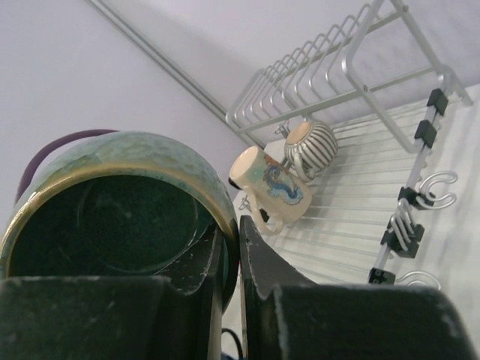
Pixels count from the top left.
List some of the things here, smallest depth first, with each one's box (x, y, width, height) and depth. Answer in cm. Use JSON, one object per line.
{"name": "white metal dish rack", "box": [226, 0, 246, 290], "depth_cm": 49.0}
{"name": "mug with seahorse design", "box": [230, 146, 82, 89], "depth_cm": 50.8}
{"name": "striped ceramic mug", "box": [284, 122, 54, 60], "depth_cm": 54.7}

